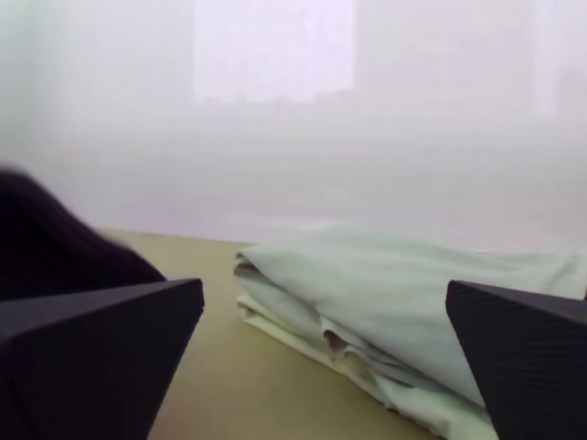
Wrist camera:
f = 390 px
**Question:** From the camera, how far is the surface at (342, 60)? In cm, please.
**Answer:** 60.7 centimeters

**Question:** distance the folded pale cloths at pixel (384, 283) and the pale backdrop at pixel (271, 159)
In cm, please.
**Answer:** 43.9 centimeters

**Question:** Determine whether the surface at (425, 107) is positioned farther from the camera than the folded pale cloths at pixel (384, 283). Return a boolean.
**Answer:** true

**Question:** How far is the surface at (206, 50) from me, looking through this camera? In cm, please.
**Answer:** 64.9 centimeters

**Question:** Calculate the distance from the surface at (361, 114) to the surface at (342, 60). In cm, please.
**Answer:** 9.6 centimeters

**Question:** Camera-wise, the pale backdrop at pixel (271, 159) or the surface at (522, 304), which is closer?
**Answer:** the surface at (522, 304)

